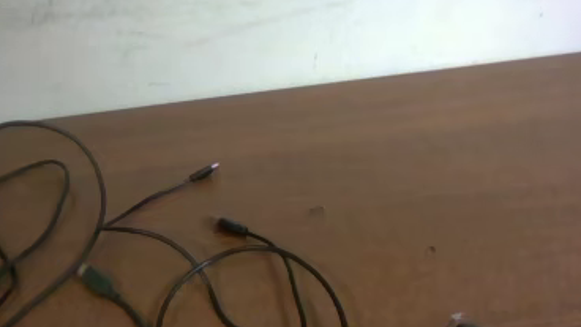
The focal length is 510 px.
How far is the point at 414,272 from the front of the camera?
35.1 centimetres

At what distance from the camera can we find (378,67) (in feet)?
2.105

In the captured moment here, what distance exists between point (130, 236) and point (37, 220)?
3.69 inches

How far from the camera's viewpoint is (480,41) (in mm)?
649

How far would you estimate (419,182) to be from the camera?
443mm

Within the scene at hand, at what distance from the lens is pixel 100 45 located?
0.562m

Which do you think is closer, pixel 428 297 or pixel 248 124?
pixel 428 297

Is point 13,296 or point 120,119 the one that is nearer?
point 13,296

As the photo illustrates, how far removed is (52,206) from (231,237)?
6.72 inches

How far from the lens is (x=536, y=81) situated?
0.610 meters

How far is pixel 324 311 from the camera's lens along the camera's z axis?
0.323 meters

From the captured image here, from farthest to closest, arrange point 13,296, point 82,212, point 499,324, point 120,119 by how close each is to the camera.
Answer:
point 120,119 > point 82,212 > point 13,296 > point 499,324

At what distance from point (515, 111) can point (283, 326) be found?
14.10 inches

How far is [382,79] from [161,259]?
376mm

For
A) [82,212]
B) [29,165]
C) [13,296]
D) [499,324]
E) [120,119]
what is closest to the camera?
[499,324]

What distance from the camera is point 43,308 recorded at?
0.324 m

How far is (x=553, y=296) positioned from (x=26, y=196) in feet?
1.372

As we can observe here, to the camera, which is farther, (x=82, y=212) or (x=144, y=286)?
(x=82, y=212)

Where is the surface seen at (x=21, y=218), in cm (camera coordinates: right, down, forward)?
(-23.2, 4.8, 41.3)

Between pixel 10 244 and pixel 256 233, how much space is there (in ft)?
0.656

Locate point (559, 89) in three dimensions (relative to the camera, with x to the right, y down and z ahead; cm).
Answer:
(28.1, -7.8, 59.1)

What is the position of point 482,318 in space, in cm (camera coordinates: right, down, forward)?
(11.0, 9.0, 31.8)

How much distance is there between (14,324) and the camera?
0.312 m
